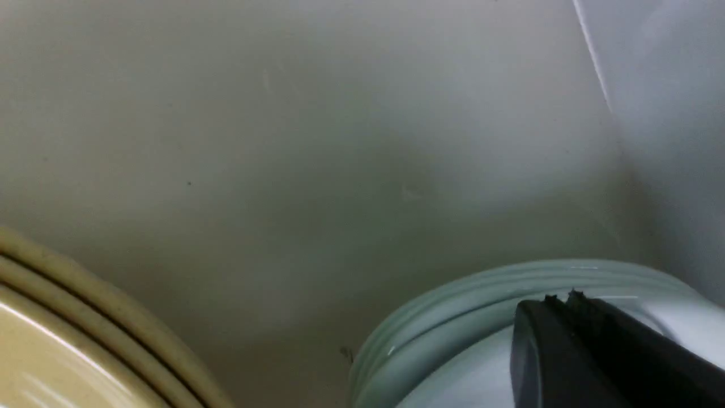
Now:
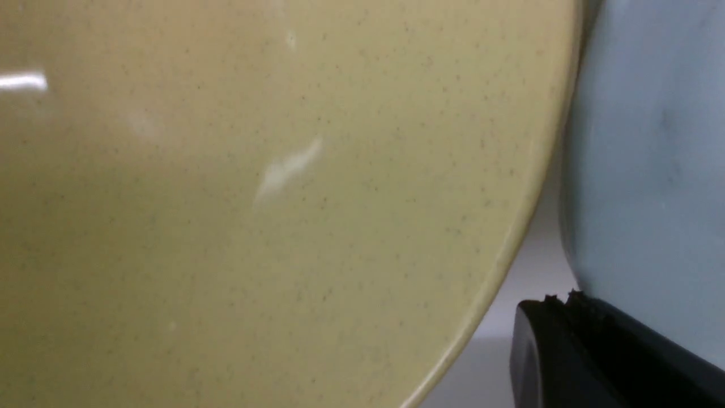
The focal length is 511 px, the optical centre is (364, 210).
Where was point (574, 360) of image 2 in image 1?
on the gripper
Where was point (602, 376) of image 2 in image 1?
on the gripper
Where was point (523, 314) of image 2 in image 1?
on the gripper
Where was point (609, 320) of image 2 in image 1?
on the gripper
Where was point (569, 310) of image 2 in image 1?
on the gripper
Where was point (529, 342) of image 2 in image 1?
on the gripper
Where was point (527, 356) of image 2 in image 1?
on the gripper
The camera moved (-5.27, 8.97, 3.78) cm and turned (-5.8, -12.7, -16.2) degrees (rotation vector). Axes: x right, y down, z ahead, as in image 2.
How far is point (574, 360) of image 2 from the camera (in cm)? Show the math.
Match in image 1: it moves with the camera, so can't triangulate
Depth ~ 9.2 cm
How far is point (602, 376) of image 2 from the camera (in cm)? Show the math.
Match in image 1: it moves with the camera, so can't triangulate
Depth ~ 8.8 cm
